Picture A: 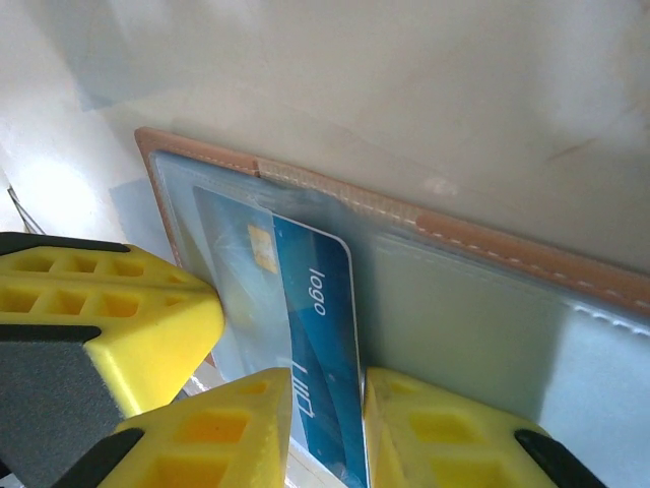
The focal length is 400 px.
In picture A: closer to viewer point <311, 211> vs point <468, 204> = point <468, 204>
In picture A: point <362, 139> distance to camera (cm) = 7
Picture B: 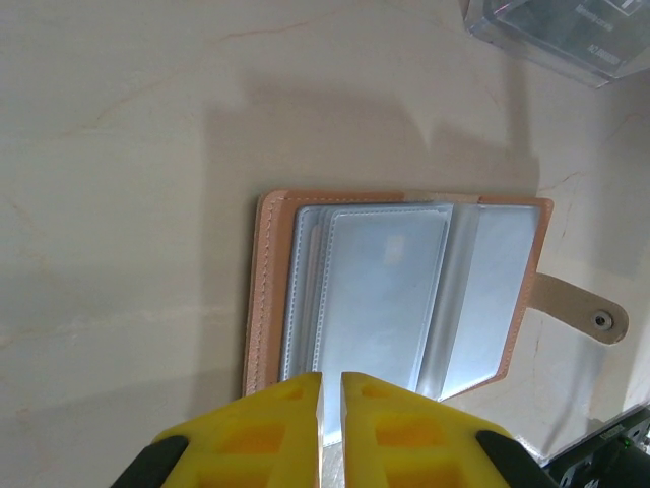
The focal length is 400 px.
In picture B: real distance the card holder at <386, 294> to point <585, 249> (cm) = 17
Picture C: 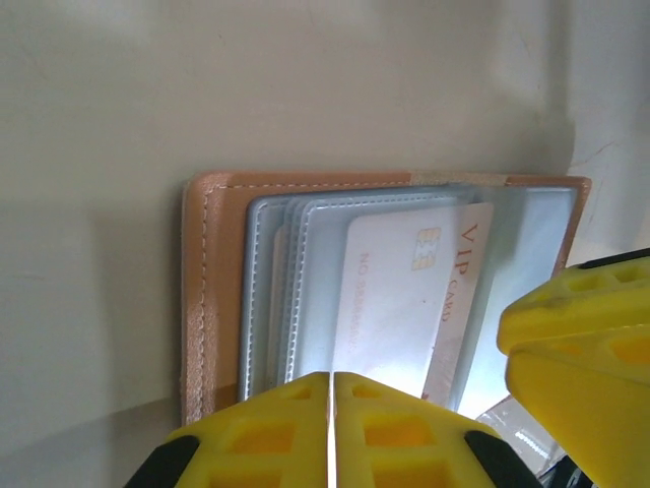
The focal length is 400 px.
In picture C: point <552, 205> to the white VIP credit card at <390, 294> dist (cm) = 8
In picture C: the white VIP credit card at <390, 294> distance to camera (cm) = 10
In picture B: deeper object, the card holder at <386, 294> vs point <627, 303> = point <627, 303>
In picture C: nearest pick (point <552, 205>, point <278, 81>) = point <278, 81>
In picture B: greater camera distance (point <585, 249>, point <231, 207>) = point <585, 249>
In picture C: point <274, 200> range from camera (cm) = 8
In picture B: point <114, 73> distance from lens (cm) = 9
